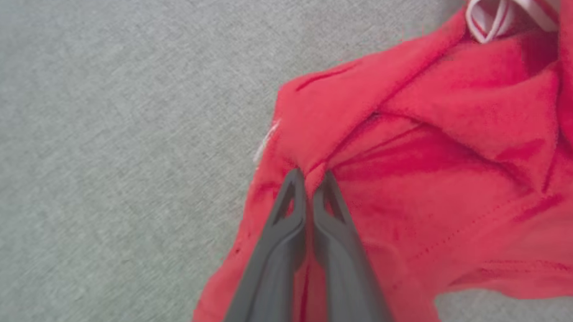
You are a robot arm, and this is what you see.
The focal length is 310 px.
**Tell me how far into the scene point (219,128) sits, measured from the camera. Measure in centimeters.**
15.1 cm

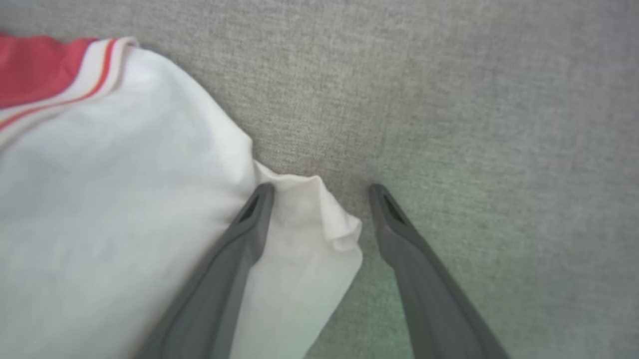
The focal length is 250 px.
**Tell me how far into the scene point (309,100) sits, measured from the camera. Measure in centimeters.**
9.1 cm

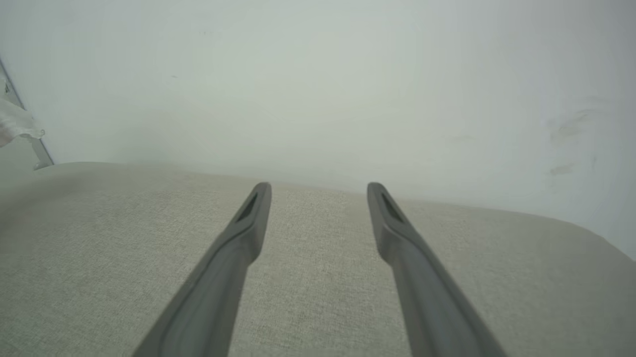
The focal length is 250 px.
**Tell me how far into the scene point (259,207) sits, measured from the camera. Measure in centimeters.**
9.0 cm

